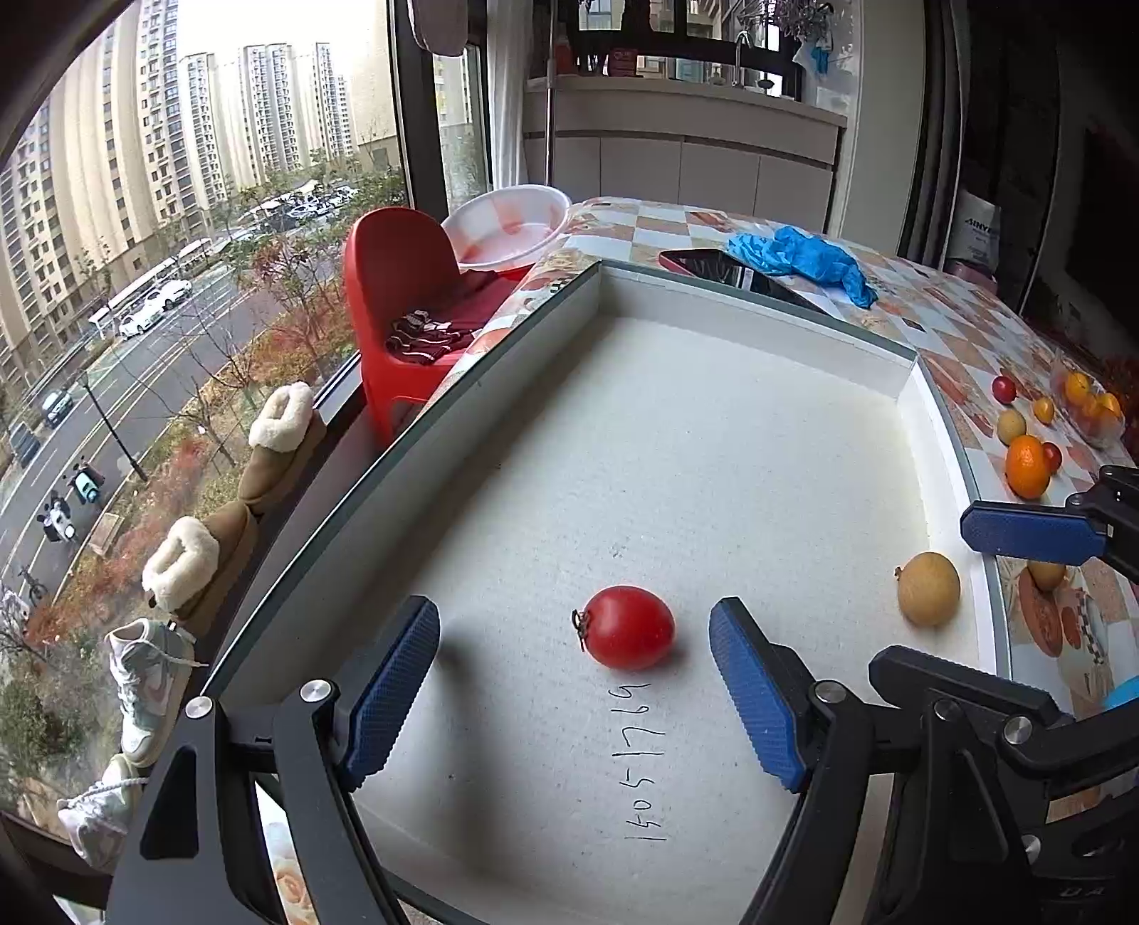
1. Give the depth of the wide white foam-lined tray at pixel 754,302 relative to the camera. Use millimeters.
229mm
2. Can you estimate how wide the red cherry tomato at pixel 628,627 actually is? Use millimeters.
25mm
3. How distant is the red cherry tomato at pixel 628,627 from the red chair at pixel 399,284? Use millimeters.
869mm
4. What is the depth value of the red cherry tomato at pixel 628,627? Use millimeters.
105mm
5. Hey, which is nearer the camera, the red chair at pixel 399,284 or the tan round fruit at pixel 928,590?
The tan round fruit
